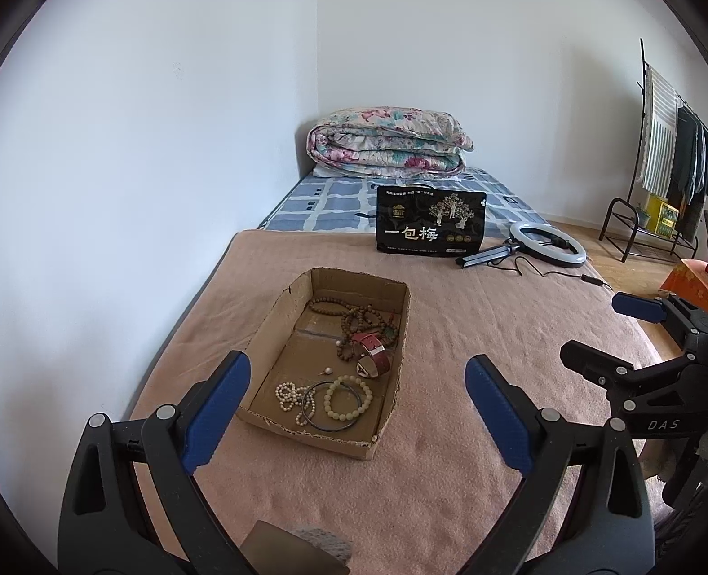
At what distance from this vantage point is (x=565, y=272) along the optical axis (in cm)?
54.9

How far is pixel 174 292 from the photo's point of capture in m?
0.43

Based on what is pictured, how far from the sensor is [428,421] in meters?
0.30

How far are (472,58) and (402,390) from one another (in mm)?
1794

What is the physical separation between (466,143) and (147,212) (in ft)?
3.98

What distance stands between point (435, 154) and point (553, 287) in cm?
86.0

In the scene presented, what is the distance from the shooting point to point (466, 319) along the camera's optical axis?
0.44m

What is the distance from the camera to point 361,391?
0.33m

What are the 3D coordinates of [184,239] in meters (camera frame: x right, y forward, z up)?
(-0.319, 0.448, 0.089)

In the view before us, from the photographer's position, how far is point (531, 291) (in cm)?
49.2

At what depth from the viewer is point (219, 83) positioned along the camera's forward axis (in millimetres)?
436

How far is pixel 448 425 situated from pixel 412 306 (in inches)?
8.72

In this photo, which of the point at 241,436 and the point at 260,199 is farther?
the point at 260,199

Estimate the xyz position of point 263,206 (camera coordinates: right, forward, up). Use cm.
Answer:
(-28.5, 80.9, 25.3)

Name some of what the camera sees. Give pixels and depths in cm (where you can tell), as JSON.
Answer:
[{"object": "pale bead bracelet", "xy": [348, 398]}, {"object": "shallow cardboard box", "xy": [282, 309], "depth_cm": 39.1}, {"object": "small pearl string", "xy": [289, 395]}, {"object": "red watch", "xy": [372, 350], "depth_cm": 31.7}, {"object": "dark bangle", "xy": [329, 426]}, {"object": "folded floral quilt", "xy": [390, 143], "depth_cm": 108.7}]

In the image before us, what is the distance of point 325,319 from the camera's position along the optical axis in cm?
43.0

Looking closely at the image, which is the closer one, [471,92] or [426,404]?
[426,404]

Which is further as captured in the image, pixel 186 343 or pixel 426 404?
pixel 186 343
